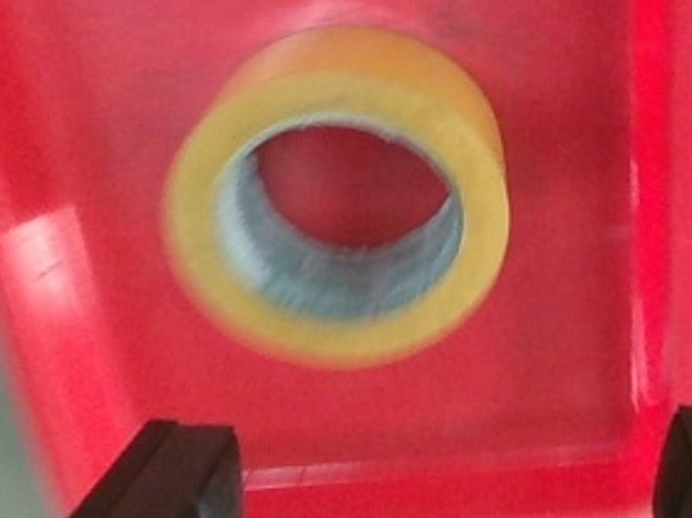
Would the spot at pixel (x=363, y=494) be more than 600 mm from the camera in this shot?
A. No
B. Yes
A
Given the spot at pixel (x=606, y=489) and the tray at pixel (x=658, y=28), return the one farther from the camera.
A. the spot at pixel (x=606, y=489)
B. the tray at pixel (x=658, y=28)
A
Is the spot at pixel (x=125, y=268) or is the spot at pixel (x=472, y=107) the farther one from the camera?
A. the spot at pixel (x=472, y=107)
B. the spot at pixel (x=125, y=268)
B
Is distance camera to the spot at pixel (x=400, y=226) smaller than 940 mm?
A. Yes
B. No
A
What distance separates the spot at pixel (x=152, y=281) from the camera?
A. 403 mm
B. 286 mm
A
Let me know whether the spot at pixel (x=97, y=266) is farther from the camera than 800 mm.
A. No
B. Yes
A
